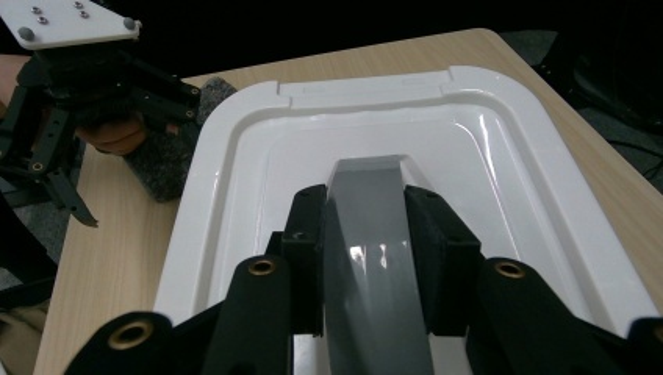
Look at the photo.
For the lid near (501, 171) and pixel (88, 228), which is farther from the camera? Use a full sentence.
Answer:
Of the lid near (501, 171) and pixel (88, 228), the one with the larger depth is pixel (88, 228).
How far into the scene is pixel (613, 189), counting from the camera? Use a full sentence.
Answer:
Measured from the camera, pixel (613, 189) is 35.7 centimeters away.
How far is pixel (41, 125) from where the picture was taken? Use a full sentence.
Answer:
The camera sees pixel (41, 125) at a depth of 24.1 centimeters.
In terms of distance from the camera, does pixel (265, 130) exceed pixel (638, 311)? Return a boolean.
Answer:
True
